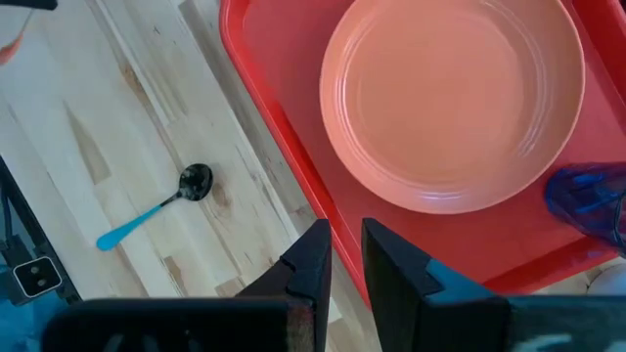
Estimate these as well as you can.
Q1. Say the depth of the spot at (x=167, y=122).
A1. ~39.2 centimetres

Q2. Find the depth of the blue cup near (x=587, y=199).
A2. ~27.5 centimetres

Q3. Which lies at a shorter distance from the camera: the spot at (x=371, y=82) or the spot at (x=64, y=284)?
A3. The spot at (x=371, y=82)

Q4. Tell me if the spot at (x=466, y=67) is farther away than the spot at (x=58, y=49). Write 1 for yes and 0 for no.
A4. 0

